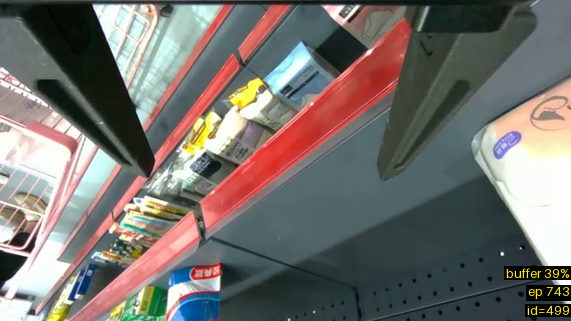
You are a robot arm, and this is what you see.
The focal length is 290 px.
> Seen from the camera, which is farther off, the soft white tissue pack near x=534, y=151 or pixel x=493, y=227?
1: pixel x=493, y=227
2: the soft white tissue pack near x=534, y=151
1: pixel x=493, y=227
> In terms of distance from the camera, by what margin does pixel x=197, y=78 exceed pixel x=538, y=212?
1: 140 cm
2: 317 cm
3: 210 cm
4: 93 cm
4: 93 cm
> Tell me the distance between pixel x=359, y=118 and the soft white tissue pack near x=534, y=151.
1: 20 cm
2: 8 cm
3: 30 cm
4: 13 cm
4: 13 cm
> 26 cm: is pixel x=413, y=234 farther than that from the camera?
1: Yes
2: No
1: Yes
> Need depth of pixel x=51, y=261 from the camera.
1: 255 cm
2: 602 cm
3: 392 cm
1: 255 cm
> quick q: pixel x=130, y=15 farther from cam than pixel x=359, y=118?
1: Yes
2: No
1: Yes
